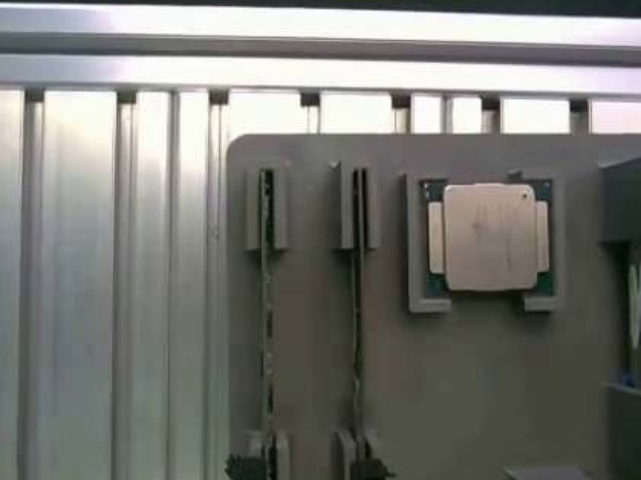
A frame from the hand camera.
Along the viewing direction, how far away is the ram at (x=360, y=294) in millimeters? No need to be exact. 242mm
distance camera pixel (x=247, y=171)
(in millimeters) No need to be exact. 235mm
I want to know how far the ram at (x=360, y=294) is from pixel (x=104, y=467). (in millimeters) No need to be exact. 131mm
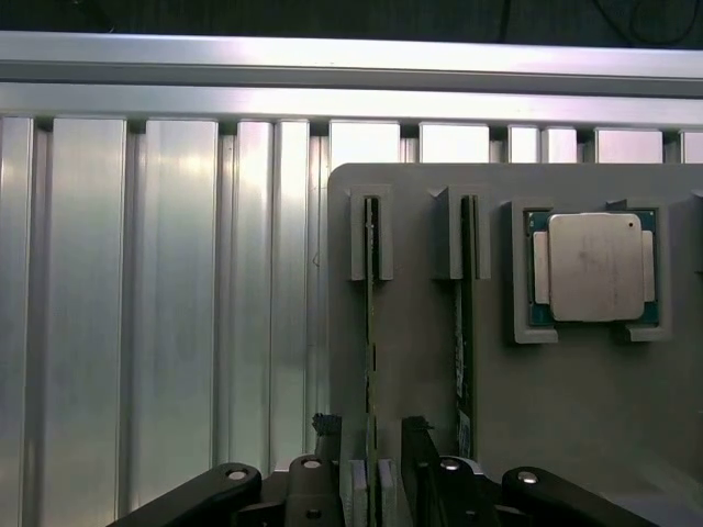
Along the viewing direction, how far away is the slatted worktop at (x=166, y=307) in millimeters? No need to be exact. 185mm
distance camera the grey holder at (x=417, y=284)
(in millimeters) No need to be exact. 181mm
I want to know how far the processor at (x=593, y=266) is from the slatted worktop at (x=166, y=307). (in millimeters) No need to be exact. 176mm
